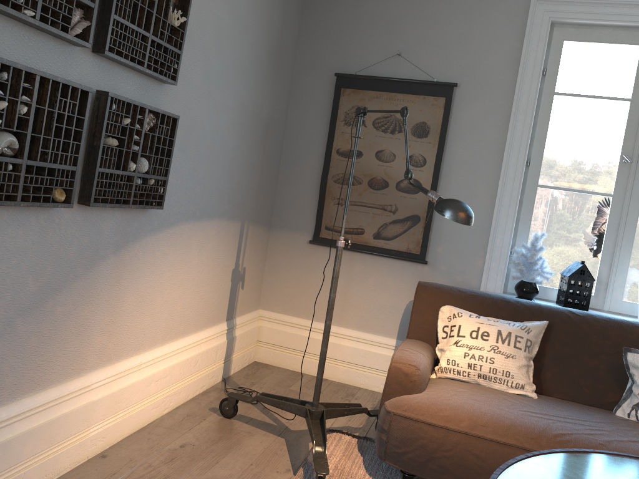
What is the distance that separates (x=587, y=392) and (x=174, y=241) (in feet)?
6.93

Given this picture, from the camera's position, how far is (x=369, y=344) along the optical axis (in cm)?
362

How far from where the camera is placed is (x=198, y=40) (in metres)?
2.57

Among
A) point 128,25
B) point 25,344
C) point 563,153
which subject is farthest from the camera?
point 563,153

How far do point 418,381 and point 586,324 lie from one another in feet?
3.09

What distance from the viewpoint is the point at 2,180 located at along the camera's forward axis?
1.63 meters

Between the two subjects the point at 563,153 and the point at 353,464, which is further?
the point at 563,153

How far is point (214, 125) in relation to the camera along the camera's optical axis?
2.85 m

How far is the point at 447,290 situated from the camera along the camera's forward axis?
2.92 metres

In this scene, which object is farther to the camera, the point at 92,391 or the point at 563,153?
the point at 563,153

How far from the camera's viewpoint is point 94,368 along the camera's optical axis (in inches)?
88.7

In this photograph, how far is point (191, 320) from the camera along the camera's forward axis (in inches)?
117

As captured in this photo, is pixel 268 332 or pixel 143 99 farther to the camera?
pixel 268 332

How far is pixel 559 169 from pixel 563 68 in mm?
597

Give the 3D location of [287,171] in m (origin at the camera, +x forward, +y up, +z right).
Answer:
(3.78, 0.44, -0.22)

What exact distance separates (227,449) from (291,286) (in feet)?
4.75

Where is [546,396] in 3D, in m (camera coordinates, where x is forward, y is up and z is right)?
(2.63, -0.76, 1.08)

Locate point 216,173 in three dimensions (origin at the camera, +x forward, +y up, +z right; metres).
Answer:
(2.95, 0.33, -0.55)

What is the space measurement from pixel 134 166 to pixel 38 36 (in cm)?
59

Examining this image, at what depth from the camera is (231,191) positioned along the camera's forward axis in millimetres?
3155

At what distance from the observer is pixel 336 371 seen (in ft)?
12.0

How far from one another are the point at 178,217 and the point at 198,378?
3.14ft

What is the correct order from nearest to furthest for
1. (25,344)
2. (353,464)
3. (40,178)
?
(40,178), (25,344), (353,464)
